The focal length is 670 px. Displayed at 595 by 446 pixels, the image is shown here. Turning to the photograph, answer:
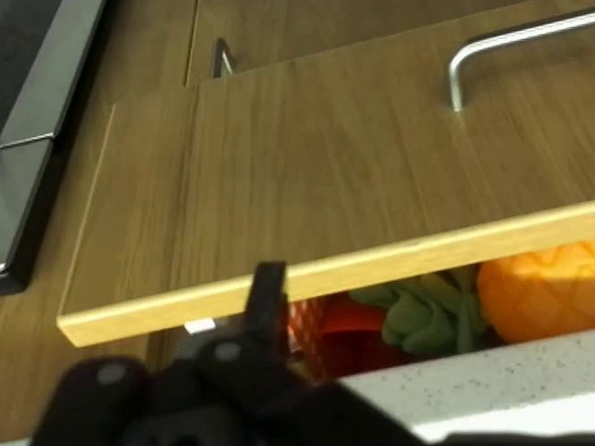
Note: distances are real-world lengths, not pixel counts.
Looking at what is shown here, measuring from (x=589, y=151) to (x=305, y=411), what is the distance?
19.8 centimetres

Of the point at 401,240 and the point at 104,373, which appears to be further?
the point at 401,240

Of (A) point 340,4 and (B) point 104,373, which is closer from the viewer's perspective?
(B) point 104,373

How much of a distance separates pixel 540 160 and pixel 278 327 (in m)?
0.161

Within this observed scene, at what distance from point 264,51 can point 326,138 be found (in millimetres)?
256

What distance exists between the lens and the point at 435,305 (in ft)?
1.093

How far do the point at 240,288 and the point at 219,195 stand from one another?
0.053 meters

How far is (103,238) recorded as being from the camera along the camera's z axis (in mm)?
286

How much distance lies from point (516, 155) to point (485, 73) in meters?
0.059

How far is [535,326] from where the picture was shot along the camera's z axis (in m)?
0.305

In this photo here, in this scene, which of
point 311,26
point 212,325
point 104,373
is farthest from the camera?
point 311,26

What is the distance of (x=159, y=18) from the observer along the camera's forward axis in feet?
2.033

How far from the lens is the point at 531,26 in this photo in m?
0.262

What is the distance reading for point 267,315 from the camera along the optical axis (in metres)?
0.131

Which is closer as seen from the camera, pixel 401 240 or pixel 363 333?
pixel 401 240

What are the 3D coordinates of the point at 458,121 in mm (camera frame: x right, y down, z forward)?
(69, -43, 279)

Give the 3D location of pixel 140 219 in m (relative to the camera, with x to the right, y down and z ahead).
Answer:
(-0.067, -0.002, 0.288)

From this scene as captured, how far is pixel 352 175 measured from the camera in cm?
27.3

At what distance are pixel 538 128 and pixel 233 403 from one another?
203 millimetres

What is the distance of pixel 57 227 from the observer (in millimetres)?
431

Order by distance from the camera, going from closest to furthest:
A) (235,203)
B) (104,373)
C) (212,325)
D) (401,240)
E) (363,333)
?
(104,373) → (401,240) → (235,203) → (212,325) → (363,333)

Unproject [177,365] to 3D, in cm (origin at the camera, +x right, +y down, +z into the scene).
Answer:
(-2.2, 2.6, 12.3)

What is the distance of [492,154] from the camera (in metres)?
0.260
